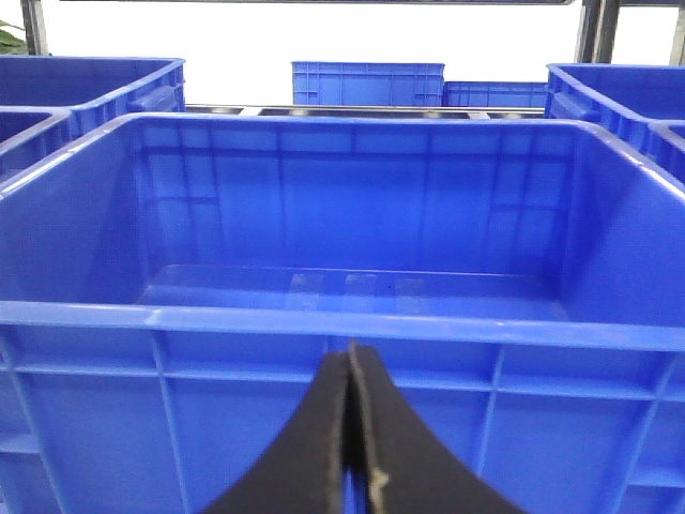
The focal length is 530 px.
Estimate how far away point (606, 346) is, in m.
0.194
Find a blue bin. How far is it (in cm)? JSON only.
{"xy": [67, 82], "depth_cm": 81.4}
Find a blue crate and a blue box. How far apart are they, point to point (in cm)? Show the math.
Blue crate: at (319, 82), depth ≈ 151.5 cm
Blue box: at (632, 86), depth ≈ 75.9 cm
Gap across the image ≈ 53.1 cm
Depth gap = 151.5 - 75.9 = 75.6 cm
Total distance = √(gap across the image² + depth gap²) = √(53.1² + 75.6²) = 92.4 cm
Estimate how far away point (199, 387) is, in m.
0.228
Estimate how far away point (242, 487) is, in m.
0.067
